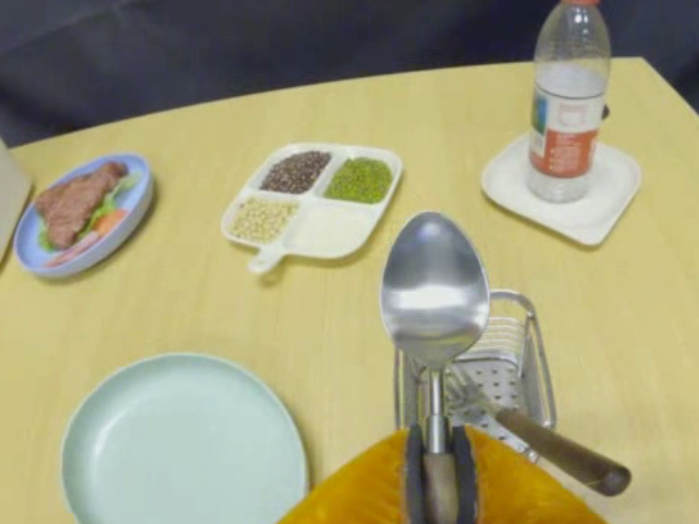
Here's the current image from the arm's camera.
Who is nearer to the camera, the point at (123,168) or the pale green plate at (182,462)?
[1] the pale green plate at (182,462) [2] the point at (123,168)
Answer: 1
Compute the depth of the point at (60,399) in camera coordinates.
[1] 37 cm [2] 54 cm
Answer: 1
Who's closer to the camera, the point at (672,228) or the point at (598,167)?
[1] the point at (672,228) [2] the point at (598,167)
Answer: 1
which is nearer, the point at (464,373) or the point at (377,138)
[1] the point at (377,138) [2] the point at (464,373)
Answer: 2
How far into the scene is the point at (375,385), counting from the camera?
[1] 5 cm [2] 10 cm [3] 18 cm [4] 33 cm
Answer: 4
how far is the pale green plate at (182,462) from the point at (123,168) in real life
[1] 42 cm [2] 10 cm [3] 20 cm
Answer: 1
